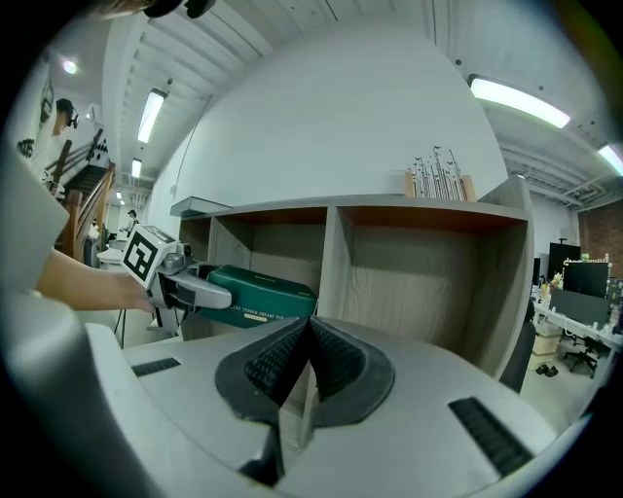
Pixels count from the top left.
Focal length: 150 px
Question: Quick one: depth of the spot at (x=419, y=273)?
Answer: 0.238 meters

Question: Work out how far the spot at (x=297, y=248) is from the camera's viewpoint.
Answer: 0.365 meters

Question: Estimate the real-world distance between the spot at (x=297, y=248) and the spot at (x=294, y=121).
Answer: 0.435 meters

Question: Quick one: depth of the spot at (x=278, y=256)?
Answer: 0.393 meters

Question: which of the spot at (x=288, y=313) and the spot at (x=319, y=249) does the camera see from farther away
Answer: the spot at (x=319, y=249)

Question: How far is the spot at (x=335, y=209) from me, looking through this camera?
Answer: 0.182 meters

Question: camera to the spot at (x=294, y=121) distance pls
Answer: 0.408 meters

